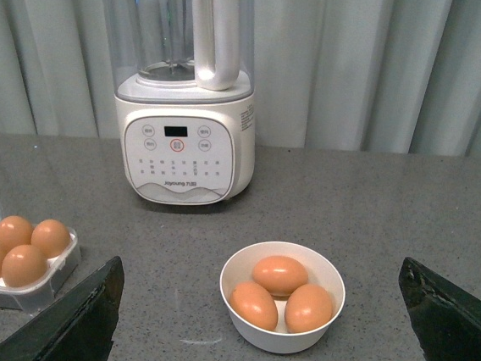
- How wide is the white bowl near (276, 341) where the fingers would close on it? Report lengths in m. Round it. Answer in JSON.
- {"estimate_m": 0.12}
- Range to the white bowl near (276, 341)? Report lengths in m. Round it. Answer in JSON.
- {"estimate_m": 0.29}
